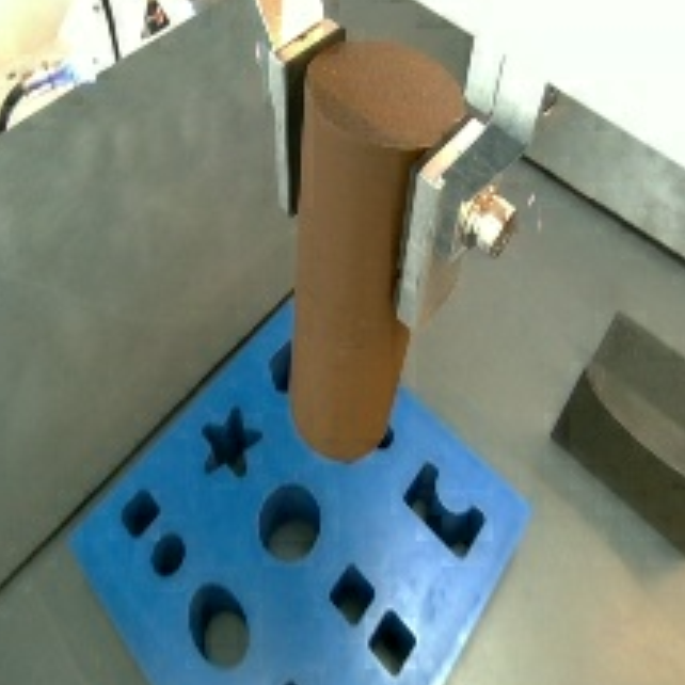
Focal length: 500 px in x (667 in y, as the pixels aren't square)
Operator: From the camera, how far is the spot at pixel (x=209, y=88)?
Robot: Around 0.444 meters
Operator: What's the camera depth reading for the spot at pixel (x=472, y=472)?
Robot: Around 0.361 meters
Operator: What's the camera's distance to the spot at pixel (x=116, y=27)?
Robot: Around 0.510 meters
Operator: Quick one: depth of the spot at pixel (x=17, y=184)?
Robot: Around 0.363 meters
